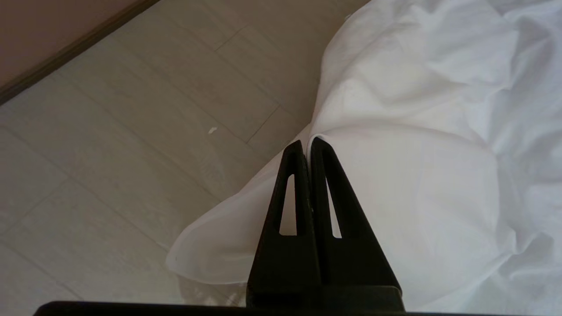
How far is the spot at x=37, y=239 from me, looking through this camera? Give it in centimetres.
70.7
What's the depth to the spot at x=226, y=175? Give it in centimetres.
88.2
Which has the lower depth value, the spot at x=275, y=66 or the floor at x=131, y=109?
floor at x=131, y=109
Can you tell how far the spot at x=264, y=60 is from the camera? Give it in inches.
41.0
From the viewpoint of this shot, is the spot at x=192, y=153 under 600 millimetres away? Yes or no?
No
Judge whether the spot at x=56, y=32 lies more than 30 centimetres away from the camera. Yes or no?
Yes
